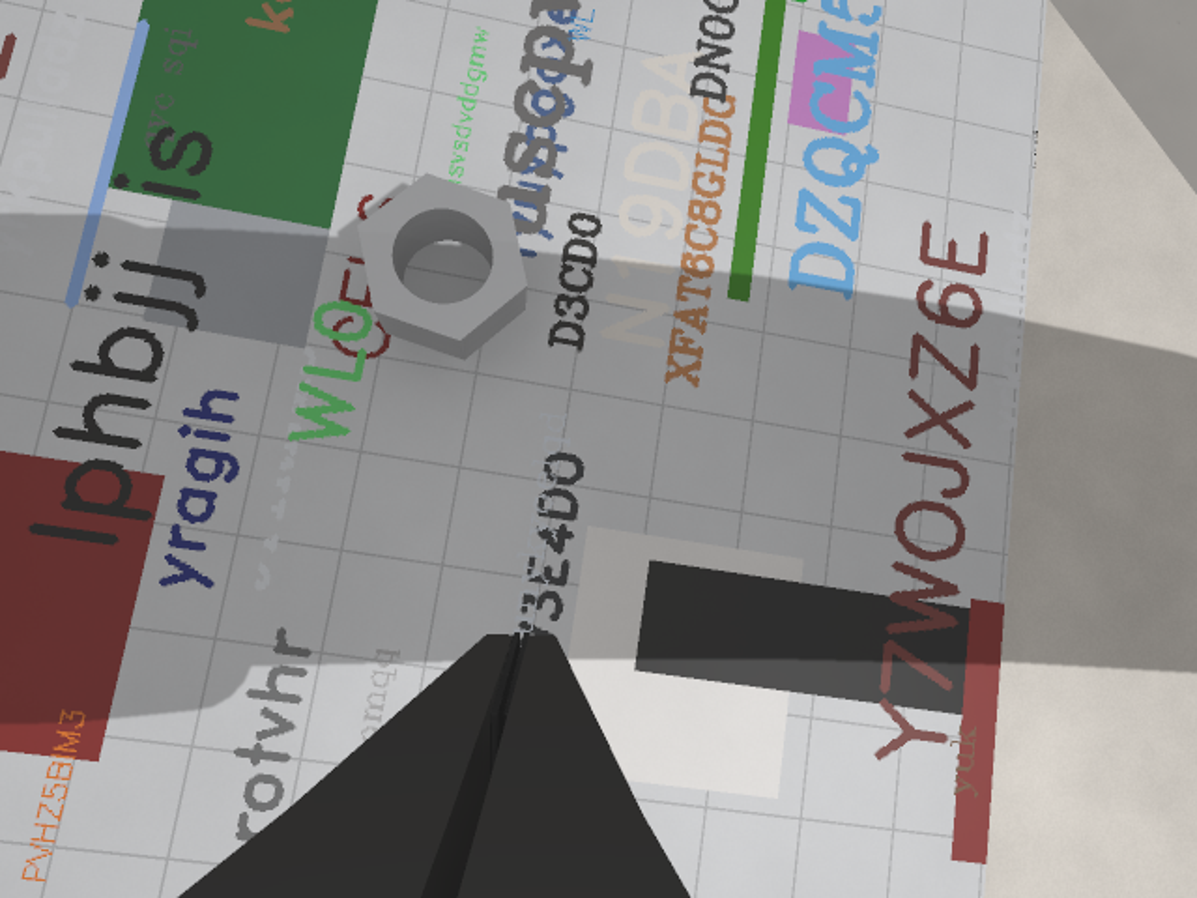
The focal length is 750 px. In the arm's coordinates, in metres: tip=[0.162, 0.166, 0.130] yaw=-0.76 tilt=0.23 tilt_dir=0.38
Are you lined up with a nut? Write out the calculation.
Nut: at (423, 227)
Where the gripper would land: (516, 634)
Error right in the image ≈ -0.028 m
Error up in the image ≈ 0.105 m
Image right, in the arm's axes = (cos(yaw), sin(yaw)) = (cos(-0.76), sin(-0.76)) = (0.725, -0.689)
Image up, in the arm's axes = (-sin(yaw), cos(yaw)) = (0.689, 0.725)
Move = error right × image right + error up × image up = -0.028 × (0.725, -0.689) + 0.105 × (0.689, 0.725) = (0.052, 0.095) m
Target = tip + move = (0.162, 0.166) + (0.052, 0.095) = (0.214, 0.261) m
Distance to move = √(0.052² + 0.095²) = 0.108 m
Lined up (within 0.02 m)? 0.108 ≥ 0.02, so no
